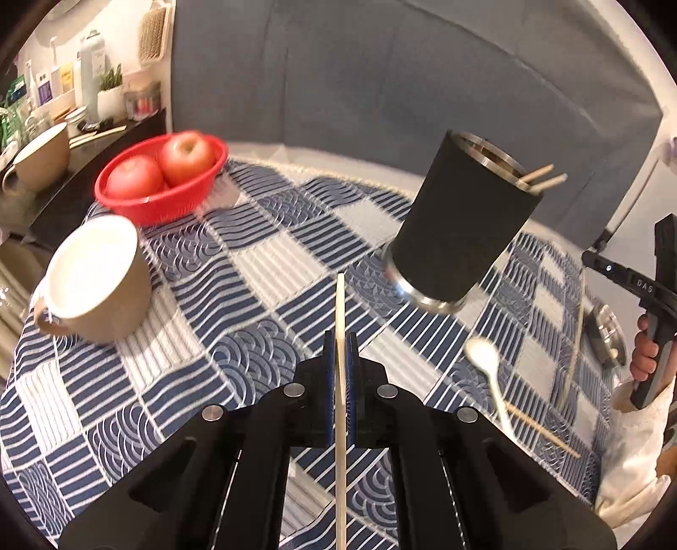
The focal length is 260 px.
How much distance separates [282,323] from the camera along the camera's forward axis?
217 mm

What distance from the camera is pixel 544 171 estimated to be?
17.2 centimetres

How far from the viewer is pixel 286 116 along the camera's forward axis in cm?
38.2

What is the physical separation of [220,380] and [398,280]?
0.647ft

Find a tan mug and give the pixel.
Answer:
(101, 279)

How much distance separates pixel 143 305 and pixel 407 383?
0.235m

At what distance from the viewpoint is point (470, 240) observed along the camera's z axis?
0.200 metres

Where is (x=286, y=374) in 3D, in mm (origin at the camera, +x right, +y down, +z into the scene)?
(-40, 77, 189)

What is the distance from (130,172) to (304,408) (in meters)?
0.305

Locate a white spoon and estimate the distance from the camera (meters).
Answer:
(486,364), 0.221 meters

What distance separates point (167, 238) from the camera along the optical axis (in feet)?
0.789

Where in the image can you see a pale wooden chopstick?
(340, 321)

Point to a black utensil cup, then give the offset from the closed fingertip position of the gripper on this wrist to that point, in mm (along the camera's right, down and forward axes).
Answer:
(461, 228), offset (103, -74, 67)

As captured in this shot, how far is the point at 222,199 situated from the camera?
302mm

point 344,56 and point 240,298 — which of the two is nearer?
point 240,298

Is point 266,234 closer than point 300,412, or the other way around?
point 300,412

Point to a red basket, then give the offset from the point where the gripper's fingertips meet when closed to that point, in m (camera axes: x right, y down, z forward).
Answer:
(156,199), offset (-0.175, -0.109, 0.070)

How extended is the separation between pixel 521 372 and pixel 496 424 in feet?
0.273

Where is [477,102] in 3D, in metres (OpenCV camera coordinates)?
(0.241, -0.299, 0.328)

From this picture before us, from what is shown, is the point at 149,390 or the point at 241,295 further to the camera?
the point at 241,295

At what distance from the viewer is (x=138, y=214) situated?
0.214 metres

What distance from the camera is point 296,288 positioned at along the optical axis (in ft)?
0.802
